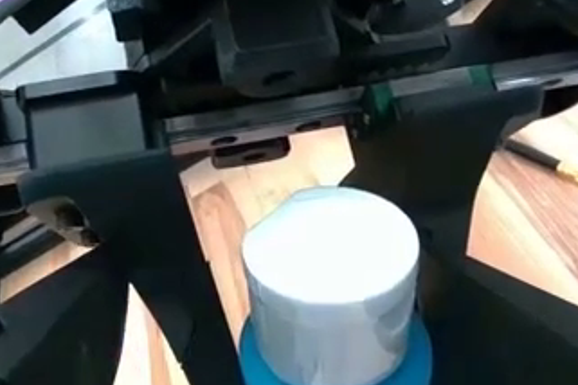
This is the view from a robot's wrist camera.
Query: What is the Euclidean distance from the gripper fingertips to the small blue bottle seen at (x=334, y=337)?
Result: Approx. 3 centimeters.
